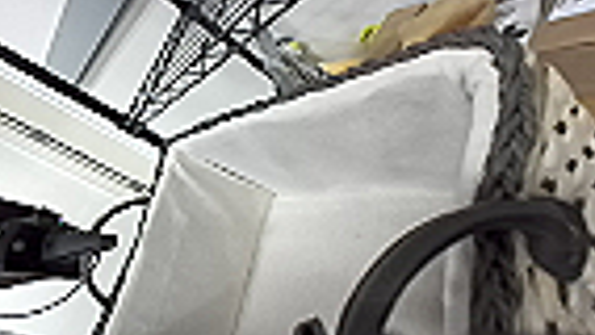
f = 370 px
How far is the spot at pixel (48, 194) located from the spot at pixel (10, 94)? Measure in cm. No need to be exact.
Straight line: 72 cm.
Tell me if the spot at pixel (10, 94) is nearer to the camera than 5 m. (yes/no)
Yes.
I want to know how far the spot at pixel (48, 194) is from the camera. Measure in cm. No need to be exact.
Somewhere near 246 cm.
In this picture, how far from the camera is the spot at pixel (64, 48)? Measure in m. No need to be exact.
Looks like 1.11 m.
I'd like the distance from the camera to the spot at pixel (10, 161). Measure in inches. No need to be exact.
It's about 91 in away.
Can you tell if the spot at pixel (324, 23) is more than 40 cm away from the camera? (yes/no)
Yes.
